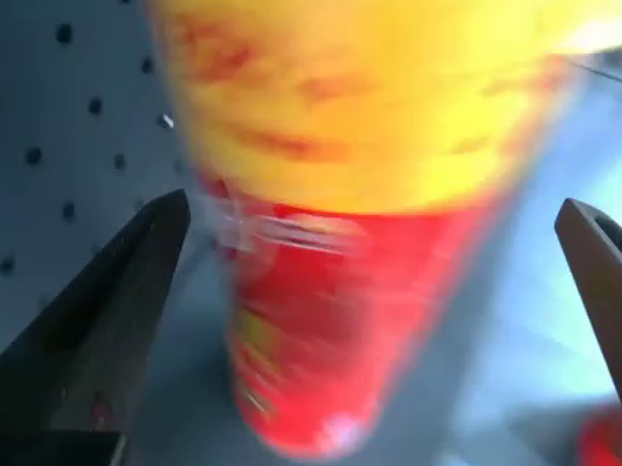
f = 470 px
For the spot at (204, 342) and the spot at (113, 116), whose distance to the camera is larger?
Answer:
The spot at (204, 342)
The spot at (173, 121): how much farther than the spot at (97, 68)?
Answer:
Around 1.8 inches
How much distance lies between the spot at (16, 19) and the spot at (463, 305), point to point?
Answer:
Around 8.9 inches
